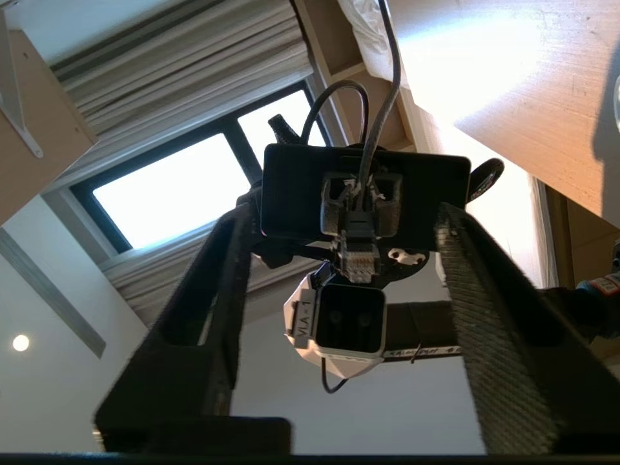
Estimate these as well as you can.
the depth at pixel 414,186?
About 236 mm.
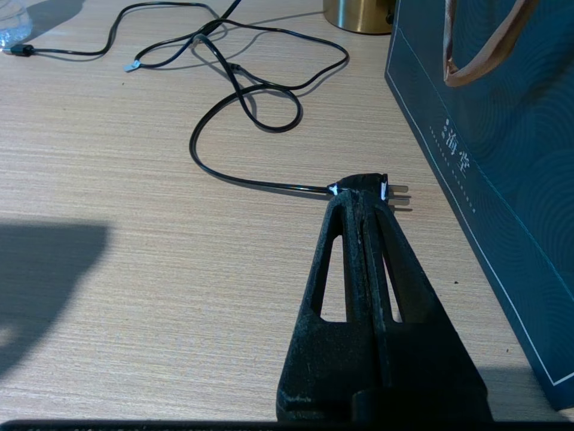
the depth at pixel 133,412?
About 204 mm.
